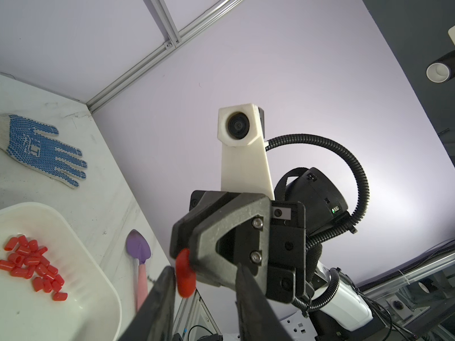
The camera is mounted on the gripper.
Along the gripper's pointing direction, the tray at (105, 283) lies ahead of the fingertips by 155 mm.
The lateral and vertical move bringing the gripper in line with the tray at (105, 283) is 184 mm left and 237 mm down.
